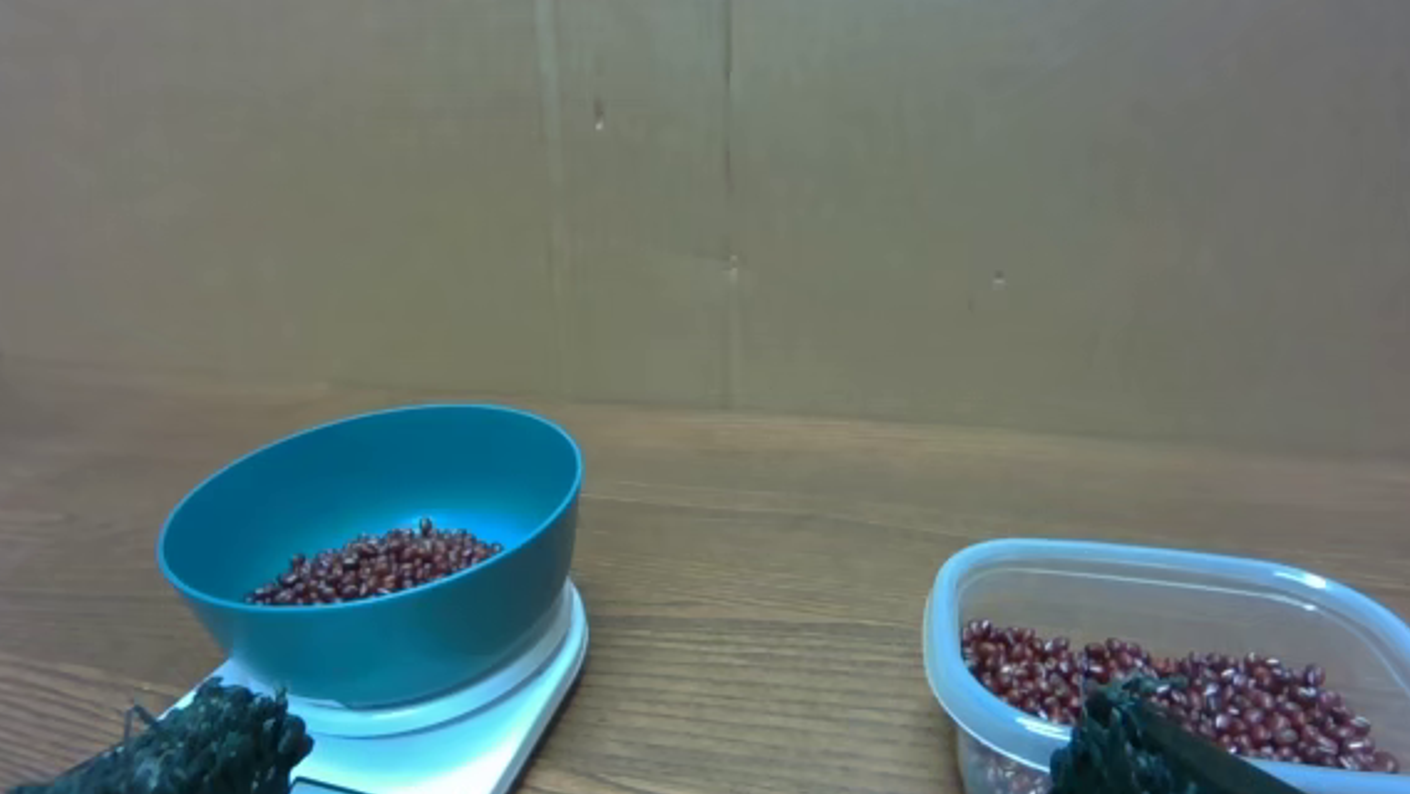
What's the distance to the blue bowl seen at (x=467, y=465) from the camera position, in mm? 408
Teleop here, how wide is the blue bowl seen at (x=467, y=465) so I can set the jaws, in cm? 13.6
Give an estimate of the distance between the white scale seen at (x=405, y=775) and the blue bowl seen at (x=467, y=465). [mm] 157
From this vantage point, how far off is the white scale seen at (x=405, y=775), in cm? 29.7
